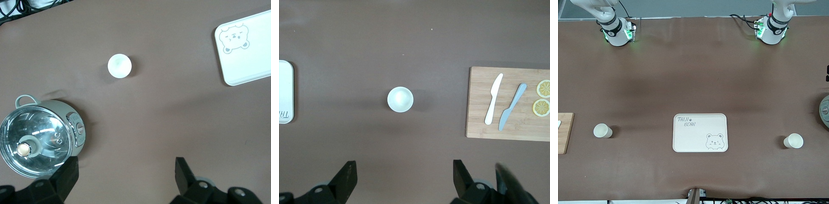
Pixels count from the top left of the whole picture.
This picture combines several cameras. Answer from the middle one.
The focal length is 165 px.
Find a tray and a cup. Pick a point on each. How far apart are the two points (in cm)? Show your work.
Tray: at (285, 91), depth ≈ 57.3 cm
Cup: at (400, 99), depth ≈ 53.6 cm
Offset in the image plane ≈ 41.1 cm
Depth offset = 57.3 - 53.6 = 3.7 cm
Distance = sqrt(offset in the image plane^2 + depth offset^2) = sqrt(41.1^2 + 3.7^2) = 41.3 cm
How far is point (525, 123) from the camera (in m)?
0.548
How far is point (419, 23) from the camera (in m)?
0.546
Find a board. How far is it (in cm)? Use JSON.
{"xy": [509, 104], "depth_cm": 54.3}
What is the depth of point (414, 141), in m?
0.575
